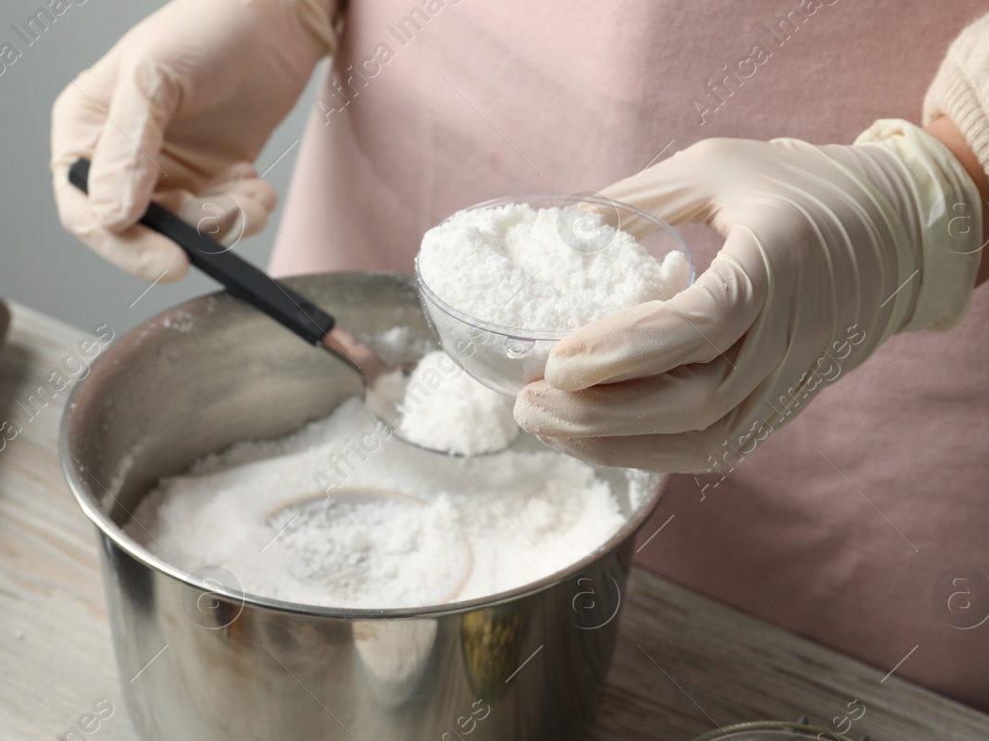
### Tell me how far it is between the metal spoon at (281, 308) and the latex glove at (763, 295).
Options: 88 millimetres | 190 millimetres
190 millimetres

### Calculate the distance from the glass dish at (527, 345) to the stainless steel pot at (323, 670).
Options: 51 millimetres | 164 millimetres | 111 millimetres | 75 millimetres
111 millimetres

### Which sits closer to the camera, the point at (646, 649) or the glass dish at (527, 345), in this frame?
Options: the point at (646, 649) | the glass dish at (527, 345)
the glass dish at (527, 345)

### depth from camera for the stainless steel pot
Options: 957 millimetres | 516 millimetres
516 millimetres

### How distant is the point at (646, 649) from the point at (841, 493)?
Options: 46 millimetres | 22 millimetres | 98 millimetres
98 millimetres

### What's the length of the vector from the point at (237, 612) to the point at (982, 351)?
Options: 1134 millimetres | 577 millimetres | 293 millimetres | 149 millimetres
293 millimetres

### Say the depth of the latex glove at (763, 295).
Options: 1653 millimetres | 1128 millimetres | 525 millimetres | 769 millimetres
525 millimetres

